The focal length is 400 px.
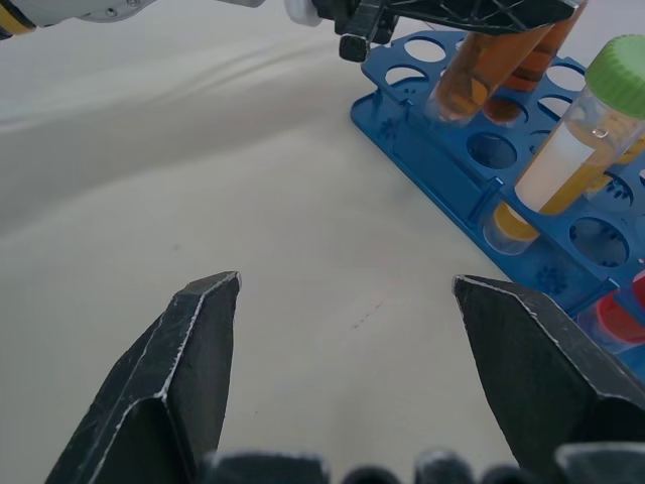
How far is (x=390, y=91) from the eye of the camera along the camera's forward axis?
24.1cm

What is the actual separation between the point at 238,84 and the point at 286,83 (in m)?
0.038

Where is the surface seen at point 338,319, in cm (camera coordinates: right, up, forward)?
(1.1, -4.2, 21.5)

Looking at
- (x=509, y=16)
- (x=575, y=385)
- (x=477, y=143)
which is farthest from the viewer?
(x=477, y=143)

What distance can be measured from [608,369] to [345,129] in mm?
259

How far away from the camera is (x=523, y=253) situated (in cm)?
23.1

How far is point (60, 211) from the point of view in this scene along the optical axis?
0.775 ft

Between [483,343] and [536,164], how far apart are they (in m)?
0.132

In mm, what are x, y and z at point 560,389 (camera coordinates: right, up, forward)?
(39, -24, 63)

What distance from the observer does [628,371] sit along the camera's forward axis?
0.060m

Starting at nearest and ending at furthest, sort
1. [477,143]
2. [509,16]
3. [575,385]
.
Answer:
[575,385] < [509,16] < [477,143]

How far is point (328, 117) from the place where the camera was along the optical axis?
0.301 meters

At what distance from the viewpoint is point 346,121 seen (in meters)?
0.301

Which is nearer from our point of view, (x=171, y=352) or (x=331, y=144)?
(x=171, y=352)

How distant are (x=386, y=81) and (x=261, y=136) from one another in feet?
0.309

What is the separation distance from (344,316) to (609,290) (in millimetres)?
127

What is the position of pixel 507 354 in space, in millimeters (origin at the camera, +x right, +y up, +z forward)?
(38, -23, 78)

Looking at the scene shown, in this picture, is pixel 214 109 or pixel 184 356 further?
pixel 214 109

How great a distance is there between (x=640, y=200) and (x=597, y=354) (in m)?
0.198

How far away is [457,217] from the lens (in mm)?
249

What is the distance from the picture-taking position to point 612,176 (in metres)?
0.221

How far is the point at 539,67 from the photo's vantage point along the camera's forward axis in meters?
0.239

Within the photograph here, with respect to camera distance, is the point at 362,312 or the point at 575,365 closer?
the point at 575,365
